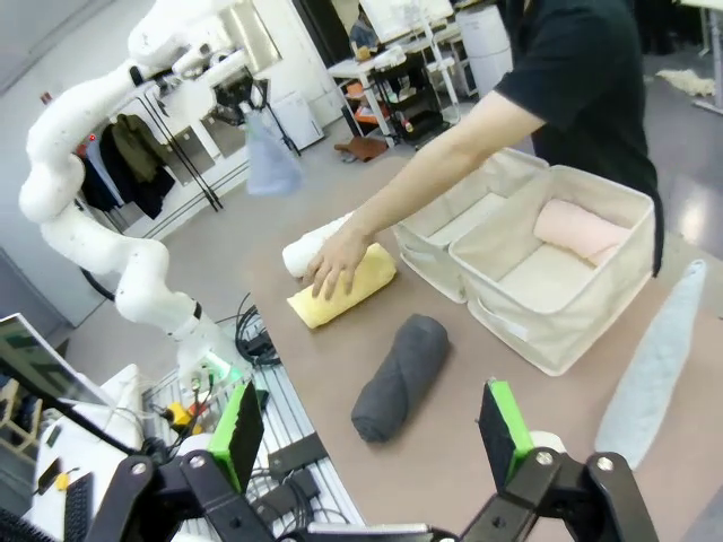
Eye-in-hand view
In camera coordinates, the spot at pixel x=68, y=123 has a depth of 2 feet.
Between the spot at pixel x=583, y=66 and the spot at pixel x=226, y=158, the greater distance from the camera belongs to the spot at pixel x=226, y=158.
Depth-wise, the spot at pixel x=72, y=333 exceeds the spot at pixel x=618, y=120 by 10 feet.
The depth at the spot at pixel x=444, y=111 is 11 feet.
The estimated depth of the spot at pixel x=408, y=32 from the camera is 10 feet.
The Euclidean distance from the spot at pixel x=226, y=158 to the spot at pixel x=618, y=120 measures 13 feet.
